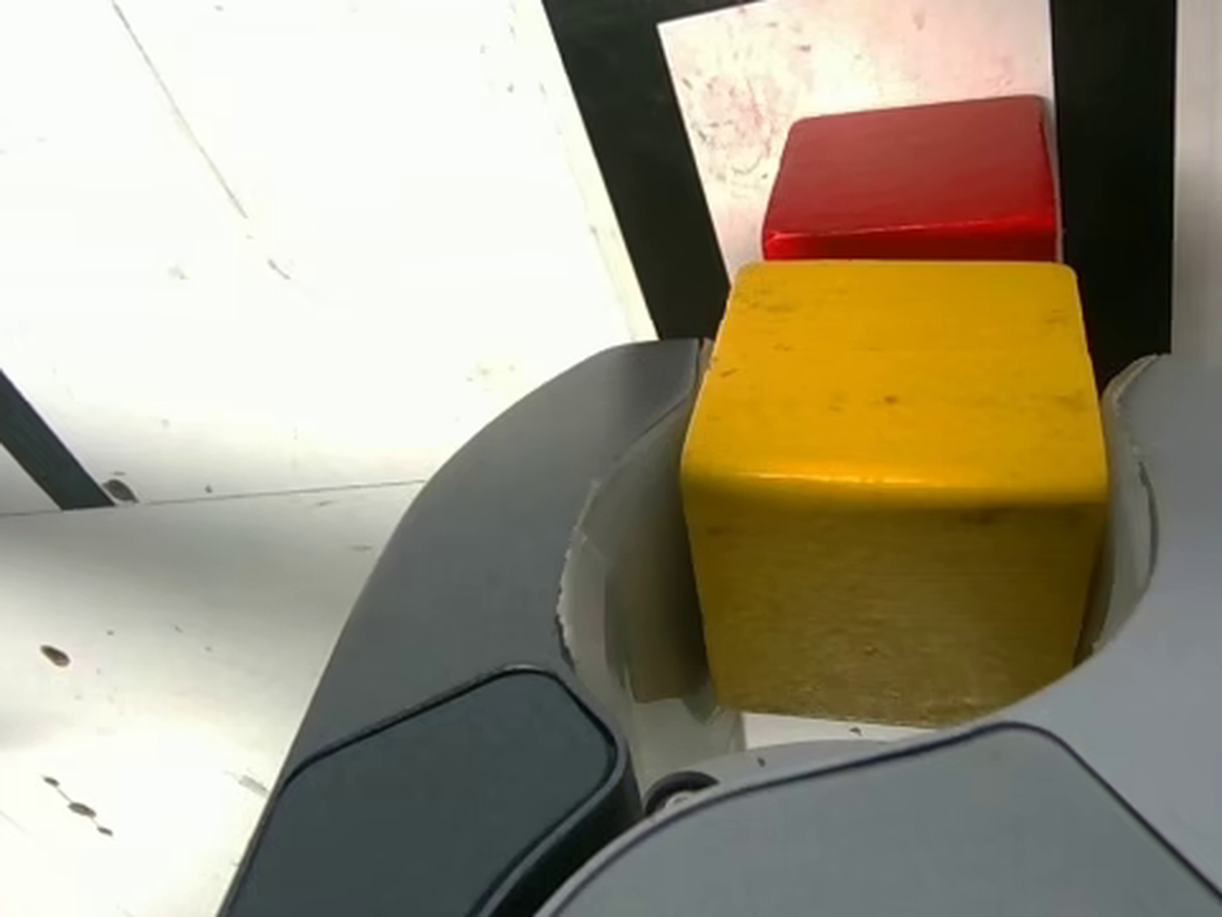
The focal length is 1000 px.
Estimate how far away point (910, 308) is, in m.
0.111
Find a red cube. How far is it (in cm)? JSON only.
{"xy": [938, 181], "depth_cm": 14.1}
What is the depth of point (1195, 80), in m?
0.154
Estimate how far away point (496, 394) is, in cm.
22.1
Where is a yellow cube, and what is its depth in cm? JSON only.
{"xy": [893, 461], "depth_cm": 9.4}
